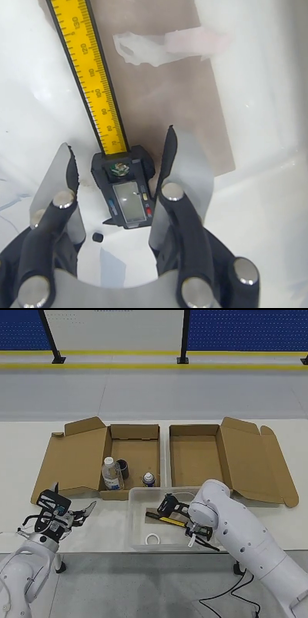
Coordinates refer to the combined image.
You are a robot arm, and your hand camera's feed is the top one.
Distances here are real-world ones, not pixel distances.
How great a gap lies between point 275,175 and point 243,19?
0.110 metres

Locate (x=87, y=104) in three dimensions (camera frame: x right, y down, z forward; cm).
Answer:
(-3.2, -2.4, 10.0)

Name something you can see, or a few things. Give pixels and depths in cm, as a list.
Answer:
- digital caliper (84,38): 8.2 cm

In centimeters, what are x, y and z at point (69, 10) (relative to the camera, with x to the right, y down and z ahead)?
(-3.1, -5.4, 7.5)

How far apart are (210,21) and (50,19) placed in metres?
0.069

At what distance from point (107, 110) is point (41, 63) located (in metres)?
0.038

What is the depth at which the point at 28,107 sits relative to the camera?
0.339 feet

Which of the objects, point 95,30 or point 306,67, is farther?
point 306,67

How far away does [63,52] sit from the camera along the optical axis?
0.091 metres

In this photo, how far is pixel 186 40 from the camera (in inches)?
3.84

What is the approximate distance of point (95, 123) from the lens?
0.347 ft

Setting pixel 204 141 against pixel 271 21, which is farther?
pixel 204 141

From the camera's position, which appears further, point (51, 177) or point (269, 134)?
point (269, 134)

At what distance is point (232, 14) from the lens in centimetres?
9.5

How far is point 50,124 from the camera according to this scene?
4.41 inches

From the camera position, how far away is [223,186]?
0.548ft

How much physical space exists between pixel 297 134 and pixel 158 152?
0.279 feet

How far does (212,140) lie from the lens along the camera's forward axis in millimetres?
137
